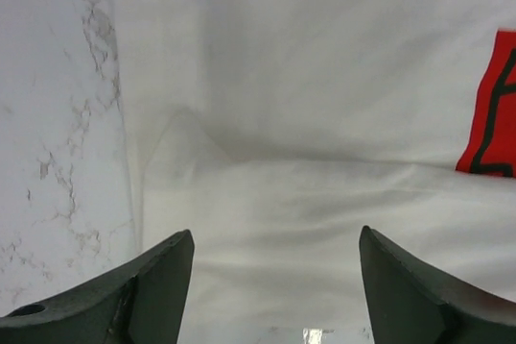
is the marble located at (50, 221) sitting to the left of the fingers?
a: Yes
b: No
a
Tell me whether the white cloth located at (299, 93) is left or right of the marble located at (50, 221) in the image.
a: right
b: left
a
